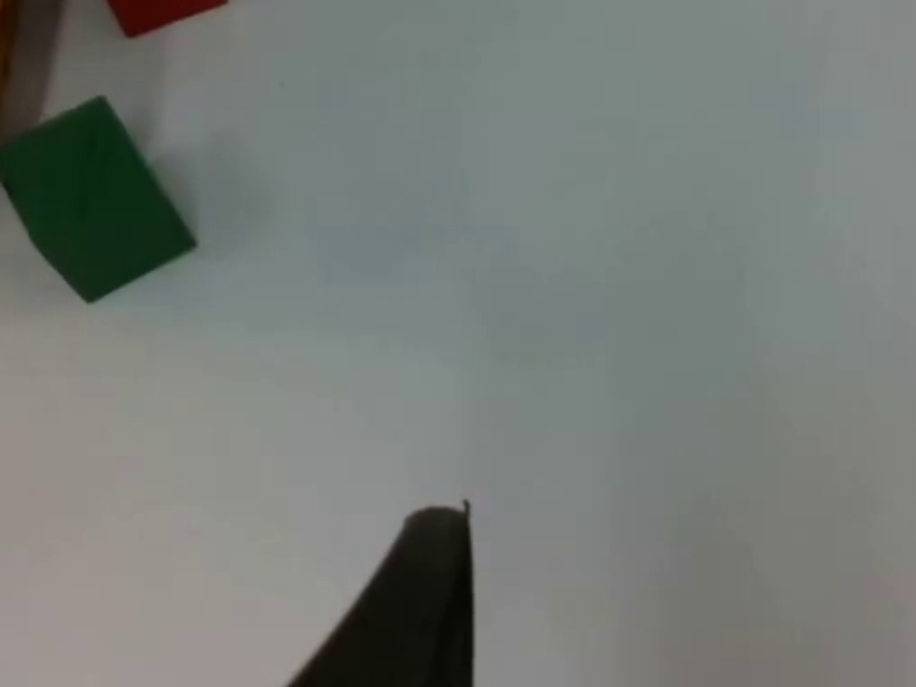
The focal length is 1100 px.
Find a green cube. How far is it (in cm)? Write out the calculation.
Pixel: (83, 192)
Edge pixels: (48, 121), (134, 279)
Size in the image = sqrt((134 - 48)^2 + (279 - 121)^2) = 180 px
Actual size: about 6.7 cm
Distance from the camera = focal length * actual size / size in the image = 1100 * 6.7 / 180 = 40.9 cm
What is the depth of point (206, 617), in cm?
38.3
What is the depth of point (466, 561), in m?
0.107
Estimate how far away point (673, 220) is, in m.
0.446
